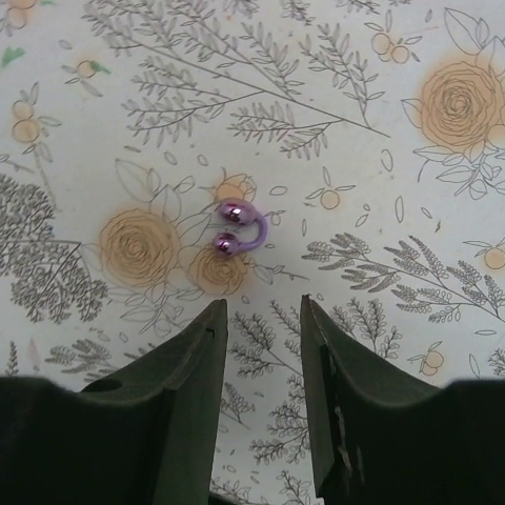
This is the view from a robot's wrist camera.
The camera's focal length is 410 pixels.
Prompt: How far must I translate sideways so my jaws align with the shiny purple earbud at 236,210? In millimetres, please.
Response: left: 14

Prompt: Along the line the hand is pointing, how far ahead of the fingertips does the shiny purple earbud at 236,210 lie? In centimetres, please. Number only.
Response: 6.2

